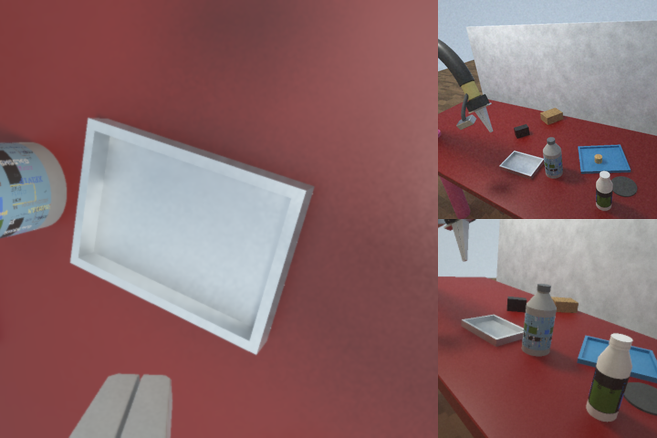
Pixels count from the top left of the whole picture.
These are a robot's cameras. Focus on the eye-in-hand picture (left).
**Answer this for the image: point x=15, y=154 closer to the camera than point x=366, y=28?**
Nope

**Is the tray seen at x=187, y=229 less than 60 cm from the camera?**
Yep

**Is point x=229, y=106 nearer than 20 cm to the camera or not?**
Nope

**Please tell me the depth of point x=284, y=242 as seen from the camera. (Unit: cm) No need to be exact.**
23 cm

